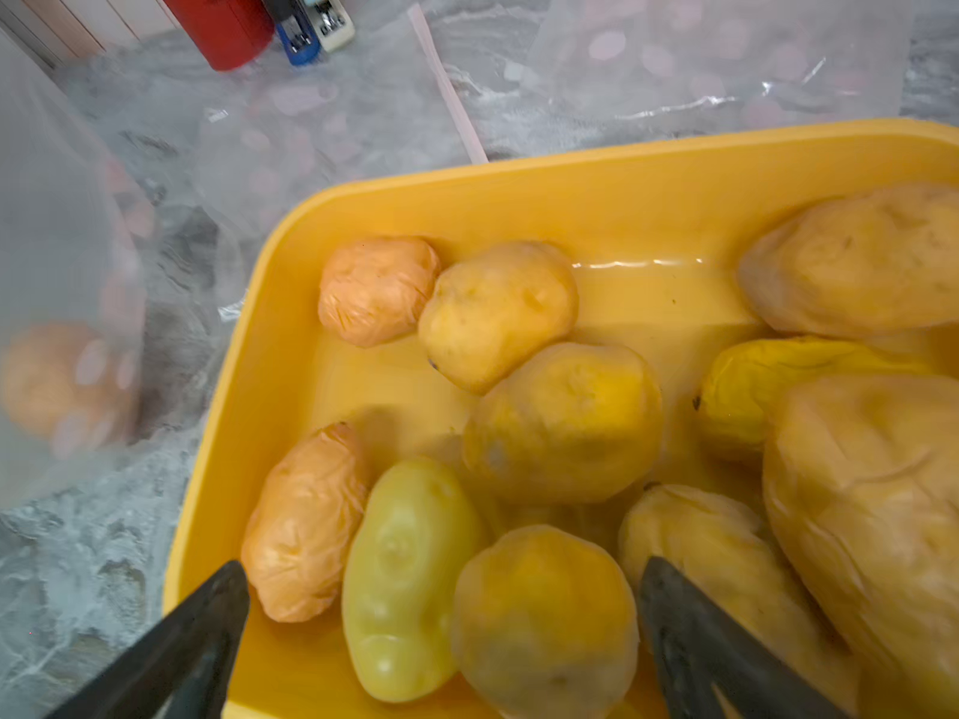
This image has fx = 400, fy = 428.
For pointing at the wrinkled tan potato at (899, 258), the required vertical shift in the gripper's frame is up.
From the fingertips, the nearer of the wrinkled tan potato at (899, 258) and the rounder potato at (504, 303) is the rounder potato.
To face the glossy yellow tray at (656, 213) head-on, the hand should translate 11.8 centimeters to the right and 5.3 centimeters up.
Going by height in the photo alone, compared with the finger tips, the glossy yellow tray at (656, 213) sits higher.
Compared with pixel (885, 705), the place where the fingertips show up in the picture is higher.
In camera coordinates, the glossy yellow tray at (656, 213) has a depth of 22.9 centimeters.
